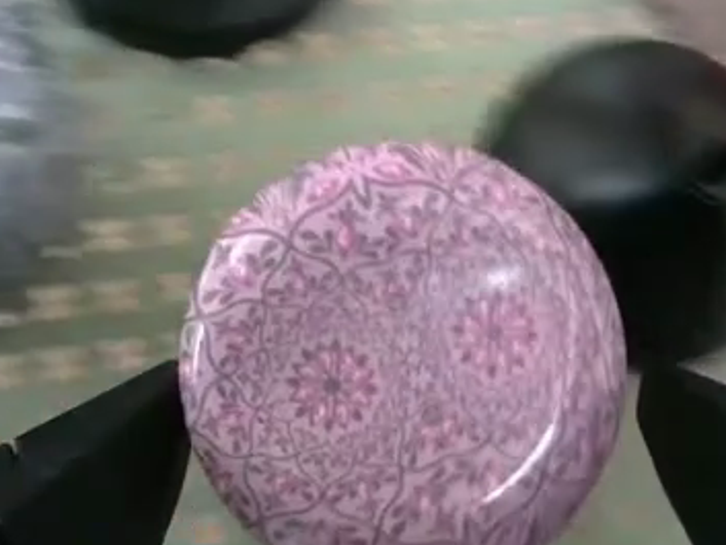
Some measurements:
Which sits further from the lens, the pink-lavender holder located at (212,410) or the point at (42,19)? Tell me briefly.
the point at (42,19)

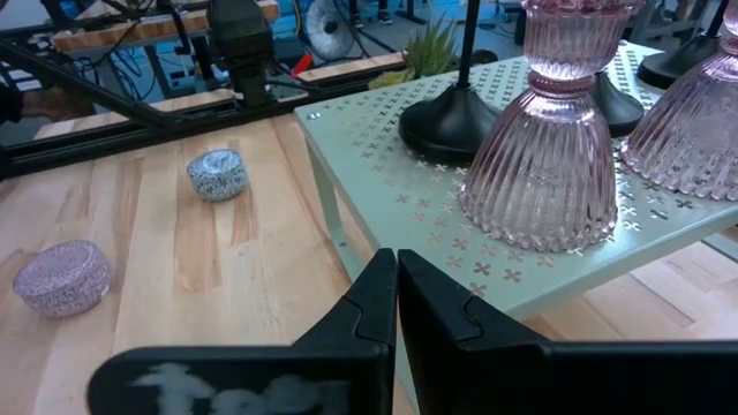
Which sits further from the lens, the small green potted plant located at (432,46) or the pink holder located at (542,161)? Tell me briefly.
the small green potted plant

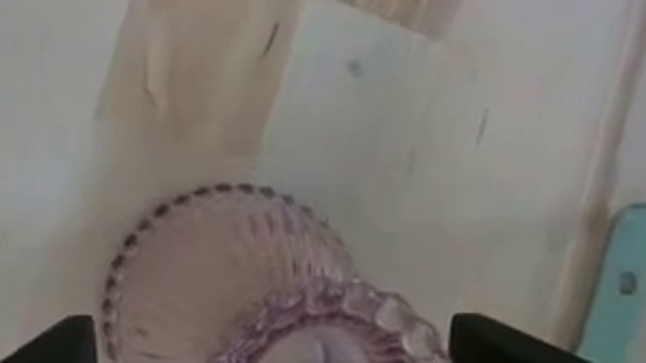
Which sits further from the lens, the point at (625,174) or the point at (120,101)? Tell me briefly.
the point at (625,174)

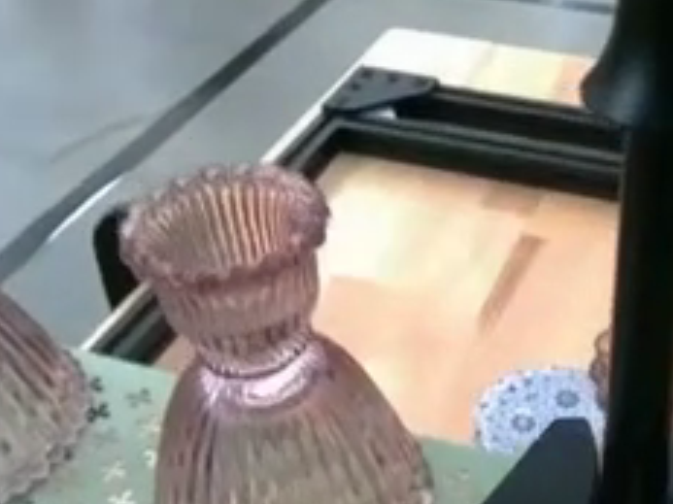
Which sits further from the lens, the point at (316,409) or the point at (633,339)? Tell me briefly.
the point at (316,409)

